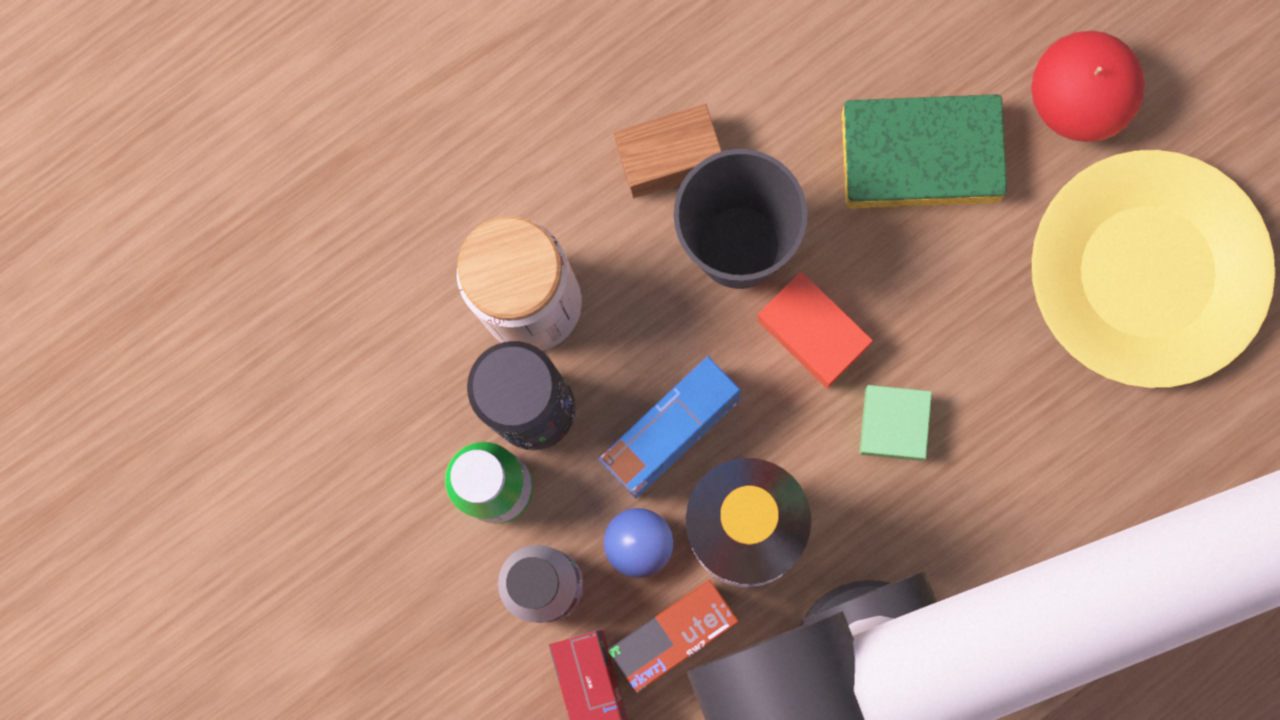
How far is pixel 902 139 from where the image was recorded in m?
1.307

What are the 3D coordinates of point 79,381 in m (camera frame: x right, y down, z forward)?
(-0.359, 0.014, 1.341)

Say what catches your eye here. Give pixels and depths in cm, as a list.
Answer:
- block (814, 330): 129.3 cm
- ball (638, 542): 127.0 cm

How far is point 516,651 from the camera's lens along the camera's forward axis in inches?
51.48

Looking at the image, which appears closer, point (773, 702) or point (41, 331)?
point (773, 702)

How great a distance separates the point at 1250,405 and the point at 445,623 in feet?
1.709

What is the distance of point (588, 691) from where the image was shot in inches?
48.63

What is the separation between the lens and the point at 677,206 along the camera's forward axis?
1229 mm

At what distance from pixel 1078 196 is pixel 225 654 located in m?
0.607

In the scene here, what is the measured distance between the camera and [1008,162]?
1332 millimetres

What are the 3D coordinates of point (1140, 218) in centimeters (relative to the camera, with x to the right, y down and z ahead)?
(31.5, -8.9, 132.0)

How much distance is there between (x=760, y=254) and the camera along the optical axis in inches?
52.26

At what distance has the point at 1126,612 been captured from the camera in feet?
2.846

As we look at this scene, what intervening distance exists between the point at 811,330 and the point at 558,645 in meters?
0.248

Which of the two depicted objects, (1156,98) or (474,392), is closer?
(474,392)

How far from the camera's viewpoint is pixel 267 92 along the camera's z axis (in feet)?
4.457

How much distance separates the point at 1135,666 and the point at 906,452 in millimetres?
819

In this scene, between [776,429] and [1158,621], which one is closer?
[1158,621]
